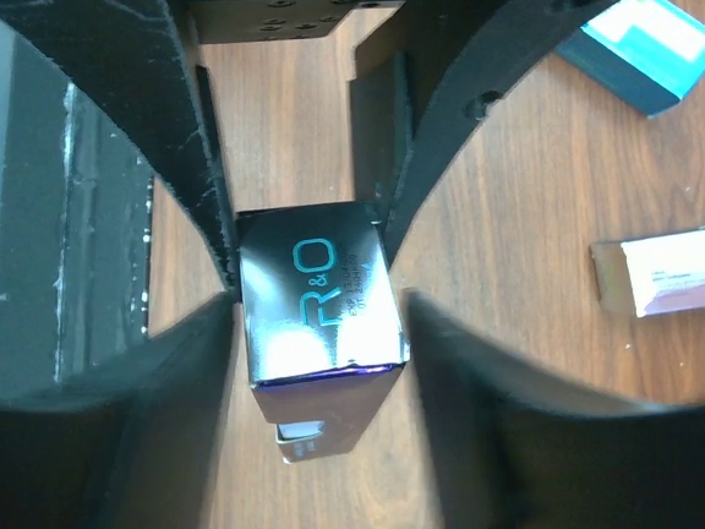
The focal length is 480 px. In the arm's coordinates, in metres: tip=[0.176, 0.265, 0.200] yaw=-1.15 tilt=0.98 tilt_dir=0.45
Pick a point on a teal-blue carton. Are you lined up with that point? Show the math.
Teal-blue carton: at (644, 48)
Where the gripper would land if lowered vertically: (318, 300)
Error right in the picture ≈ 0.200 m
Error up in the picture ≈ 0.158 m
Picture right, in the arm's axes = (cos(yaw), sin(yaw)) = (cos(-1.15), sin(-1.15)) = (0.408, -0.913)
Picture up, in the arm's axes = (-sin(yaw), cos(yaw)) = (0.913, 0.408)
Move = error right · picture right + error up · picture up = 0.200 · (0.408, -0.913) + 0.158 · (0.913, 0.408) = (0.226, -0.118) m
New position = tip + move = (0.176, 0.265) + (0.226, -0.118) = (0.402, 0.147) m
Length of the move = √(0.226² + (-0.118)²) = 0.255 m
Lined up (within 0.02 m)? 0.255 ≥ 0.02, so no
